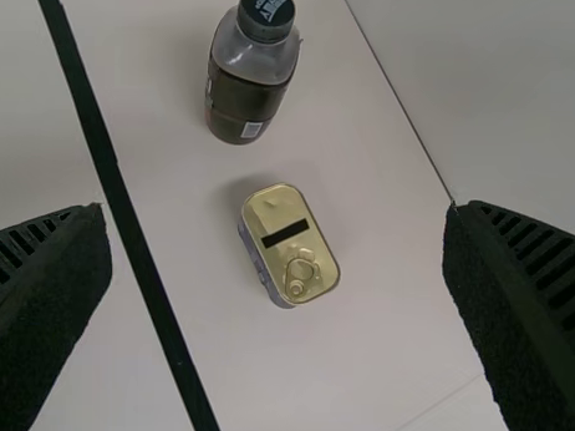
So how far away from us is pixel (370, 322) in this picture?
455 millimeters
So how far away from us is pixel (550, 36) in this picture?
358 millimeters
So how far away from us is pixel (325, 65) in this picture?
532 millimeters
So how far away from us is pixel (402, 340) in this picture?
457 millimeters
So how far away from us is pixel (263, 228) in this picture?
410 millimeters
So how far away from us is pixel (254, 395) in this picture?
413 millimeters
